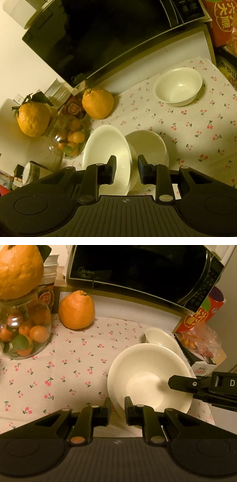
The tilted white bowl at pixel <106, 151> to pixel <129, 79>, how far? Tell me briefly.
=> Roughly 30cm in a straight line.
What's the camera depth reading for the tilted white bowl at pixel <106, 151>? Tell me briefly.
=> Roughly 19cm.
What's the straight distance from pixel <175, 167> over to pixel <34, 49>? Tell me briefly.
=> Close to 44cm.
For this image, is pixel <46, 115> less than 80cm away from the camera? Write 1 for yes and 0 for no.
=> 1
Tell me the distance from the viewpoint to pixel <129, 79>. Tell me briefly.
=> About 44cm from the camera.
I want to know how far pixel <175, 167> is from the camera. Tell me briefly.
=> I'd say 22cm.
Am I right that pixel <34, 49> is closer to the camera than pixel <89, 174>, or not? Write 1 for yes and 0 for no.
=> 0
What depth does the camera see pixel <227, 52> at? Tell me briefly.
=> It's roughly 37cm from the lens.
